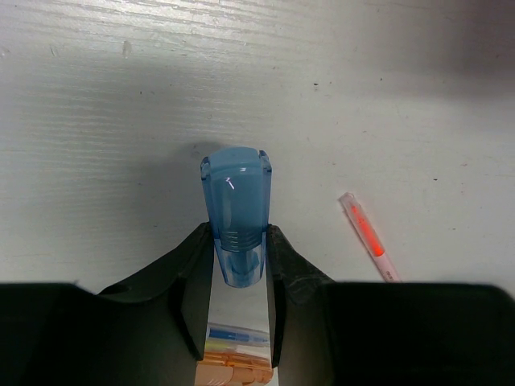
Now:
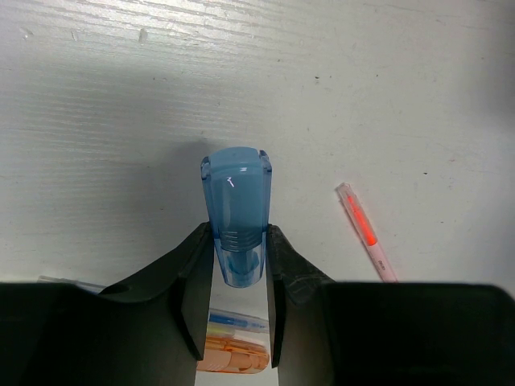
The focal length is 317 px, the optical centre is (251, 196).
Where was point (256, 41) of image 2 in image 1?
[248, 48]
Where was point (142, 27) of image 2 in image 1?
[126, 39]
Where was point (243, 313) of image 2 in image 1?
[245, 327]
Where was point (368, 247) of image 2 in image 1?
[375, 257]
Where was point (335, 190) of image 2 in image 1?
[339, 200]
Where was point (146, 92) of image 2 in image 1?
[133, 107]
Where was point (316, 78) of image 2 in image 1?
[315, 85]
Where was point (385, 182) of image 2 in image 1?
[392, 190]
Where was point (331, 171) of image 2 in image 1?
[333, 181]
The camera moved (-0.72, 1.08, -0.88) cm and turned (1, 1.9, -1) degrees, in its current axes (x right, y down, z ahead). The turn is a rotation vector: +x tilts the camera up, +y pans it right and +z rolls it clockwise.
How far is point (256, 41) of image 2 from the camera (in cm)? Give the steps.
Same point in image 1: (248, 48)
Lens distortion: small
Without the rotation = (248, 48) rotated by (-1, -1.9, 1) degrees = (240, 54)
Shift in x = 240 - 256 = -16 px
Pixels from centre = 240 - 251 = -11 px
Depth = (focal length * move right - pixels from centre * move ahead) / shift = (317 * (-0.72) - (-11) * (-0.88)) / (-16) = (-228.24 - 9.68) / (-16) = -237.92 / (-16) = 14.9 cm
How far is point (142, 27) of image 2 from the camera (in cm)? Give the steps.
Same point in image 1: (126, 39)
Lens distortion: small
Without the rotation = (126, 39) rotated by (-1, -1.9, 1) degrees = (118, 42)
Shift in x = 118 - 142 = -24 px
Pixels from centre = 118 - 251 = -133 px
Depth = (focal length * move right - pixels from centre * move ahead) / shift = (317 * (-0.72) - (-133) * (-0.88)) / (-24) = (-228.24 - 117.04) / (-24) = -345.28 / (-24) = 14.4 cm
